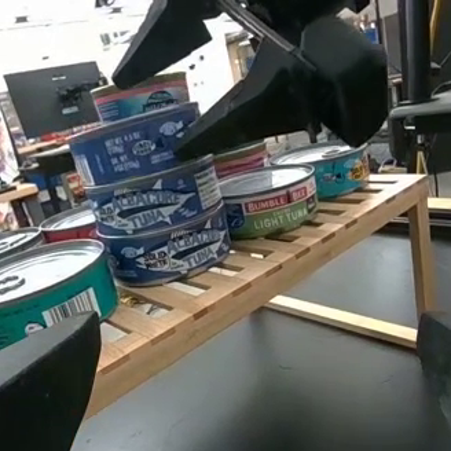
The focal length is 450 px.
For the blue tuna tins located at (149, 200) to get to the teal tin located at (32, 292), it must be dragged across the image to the left.
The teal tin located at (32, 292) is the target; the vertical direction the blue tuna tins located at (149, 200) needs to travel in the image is down.
